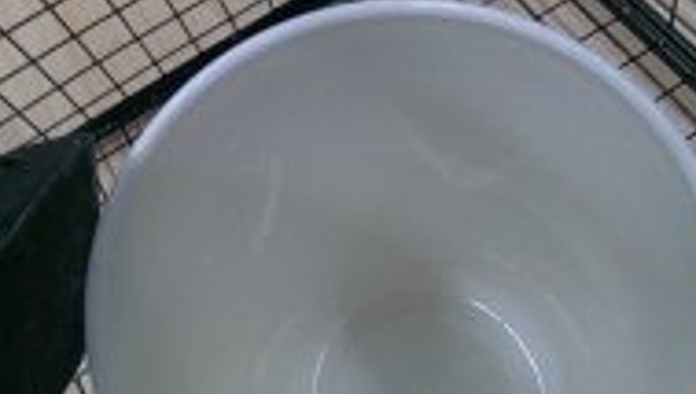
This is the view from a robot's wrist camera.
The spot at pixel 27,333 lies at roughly 7 centimetres from the camera.
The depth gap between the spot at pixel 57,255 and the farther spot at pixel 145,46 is 18 centimetres.
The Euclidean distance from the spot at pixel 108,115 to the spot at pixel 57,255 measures 17 centimetres.
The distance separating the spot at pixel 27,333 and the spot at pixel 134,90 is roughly 19 centimetres.
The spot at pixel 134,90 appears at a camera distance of 25 centimetres.
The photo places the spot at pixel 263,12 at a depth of 25 centimetres.
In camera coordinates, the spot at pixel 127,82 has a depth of 24 centimetres.
